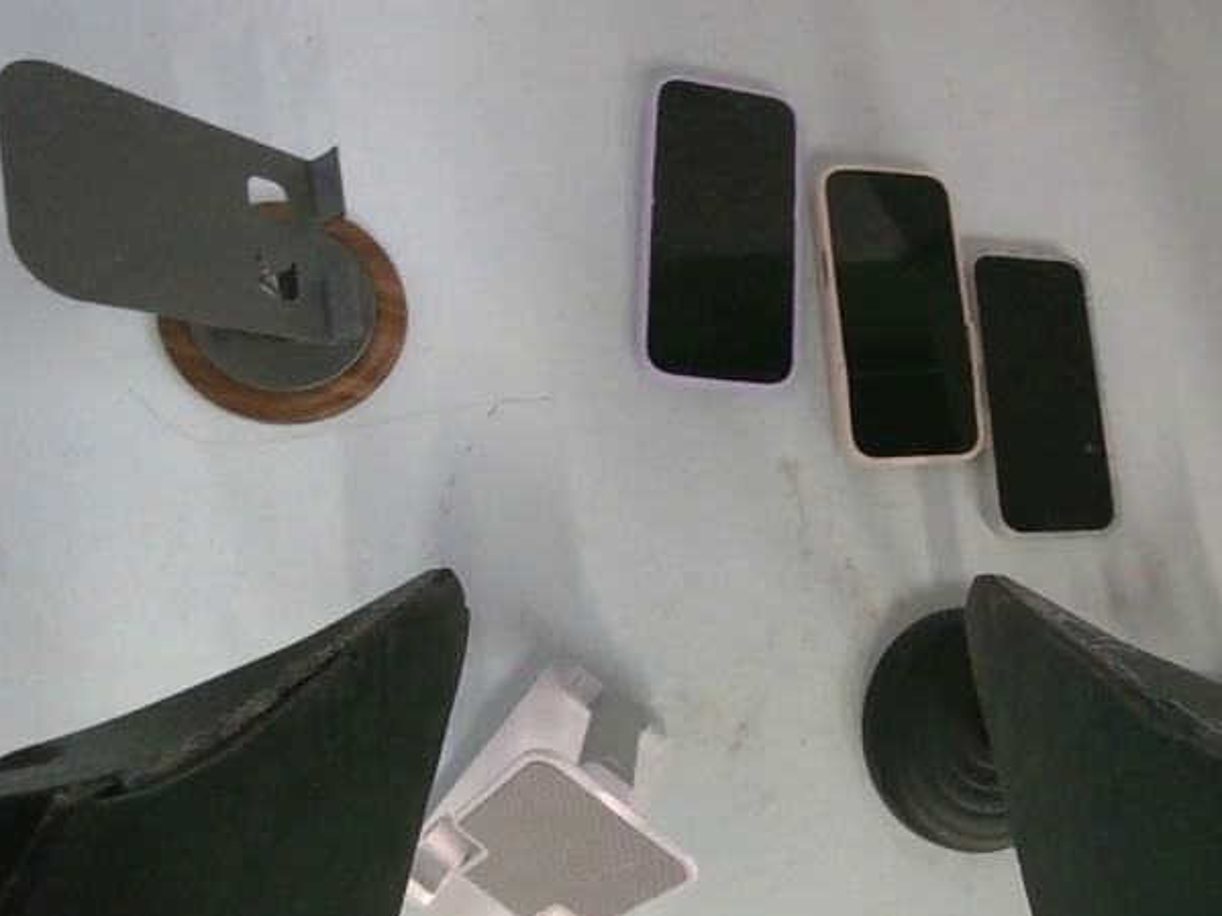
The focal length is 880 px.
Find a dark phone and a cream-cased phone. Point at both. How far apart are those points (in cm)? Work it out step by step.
Dark phone: pixel (1043, 394), depth ≈ 44.9 cm
Cream-cased phone: pixel (898, 311), depth ≈ 43.1 cm
Difference across the image ≈ 8.7 cm
Depth difference = 44.9 − 43.1 = 1.8 cm
Straight-line distance = √(difference across the image² + depth difference²) = √(8.7² + 1.8²) = 8.9 cm
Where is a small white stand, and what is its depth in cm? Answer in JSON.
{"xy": [547, 847], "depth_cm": 27.9}
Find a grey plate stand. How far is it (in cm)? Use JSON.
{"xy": [188, 225], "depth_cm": 26.5}
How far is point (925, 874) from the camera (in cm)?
40.4
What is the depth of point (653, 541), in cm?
39.0
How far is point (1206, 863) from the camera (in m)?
0.07
